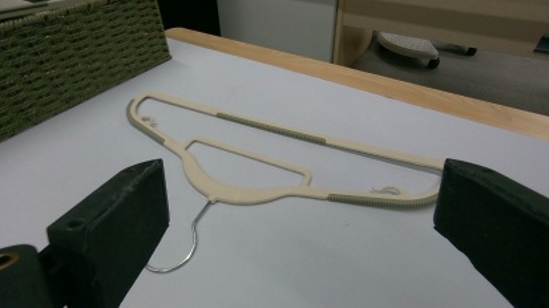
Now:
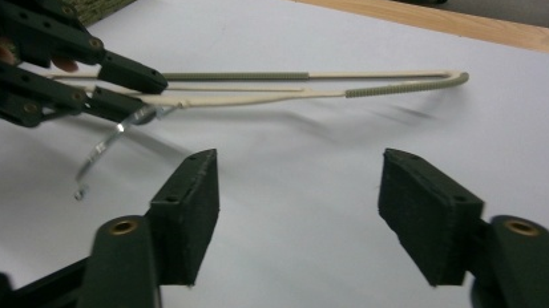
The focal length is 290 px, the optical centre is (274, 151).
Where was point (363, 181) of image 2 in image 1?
[336, 220]
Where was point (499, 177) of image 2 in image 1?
hidden
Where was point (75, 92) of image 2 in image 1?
moved
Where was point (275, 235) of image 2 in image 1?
[263, 259]
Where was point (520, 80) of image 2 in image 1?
[467, 146]
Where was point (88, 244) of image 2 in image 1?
hidden
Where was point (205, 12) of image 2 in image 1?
[220, 76]
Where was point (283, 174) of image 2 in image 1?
[273, 211]
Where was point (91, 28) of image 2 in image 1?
[125, 84]
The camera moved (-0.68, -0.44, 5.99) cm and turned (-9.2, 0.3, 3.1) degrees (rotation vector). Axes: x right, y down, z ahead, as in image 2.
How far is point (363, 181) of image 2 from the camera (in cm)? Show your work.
Match in image 1: (336, 220)
Lens distortion: small
Corrected for the turn = (336, 220) rotated by (9.2, -0.3, -3.1) degrees = (335, 169)
Disparity in x = 335 − 363 = -28 px
Pixels from centre = 335 − 274 = 61 px
Depth = (focal length × move right − pixels from centre × move ahead) ÷ disparity = (290 × (-0.68) − 61 × 5.99) ÷ (-28) = (-197.2 − 365.39) ÷ (-28) = -562.59 ÷ (-28) = 20.1 cm
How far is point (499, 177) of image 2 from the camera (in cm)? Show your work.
Match in image 1: hidden, so can't triangulate
Estimated depth ≈ 19.7 cm
